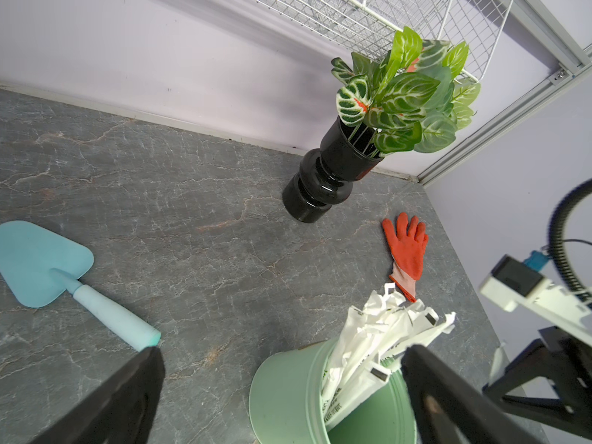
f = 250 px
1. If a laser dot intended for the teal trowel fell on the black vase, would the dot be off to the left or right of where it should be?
right
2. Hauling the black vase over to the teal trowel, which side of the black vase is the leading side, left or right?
left
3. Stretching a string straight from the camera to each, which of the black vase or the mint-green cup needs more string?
the black vase
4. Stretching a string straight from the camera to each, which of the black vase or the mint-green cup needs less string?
the mint-green cup
